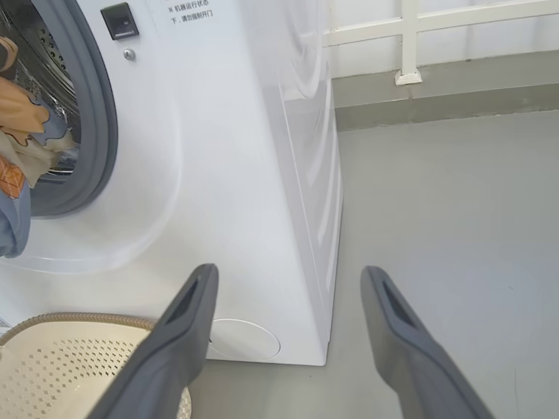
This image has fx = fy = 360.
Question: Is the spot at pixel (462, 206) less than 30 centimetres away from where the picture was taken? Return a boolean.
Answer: false

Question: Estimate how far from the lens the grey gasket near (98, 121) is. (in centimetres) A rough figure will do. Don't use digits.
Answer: thirty-one centimetres

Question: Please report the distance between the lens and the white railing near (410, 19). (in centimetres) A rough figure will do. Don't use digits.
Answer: ninety-one centimetres

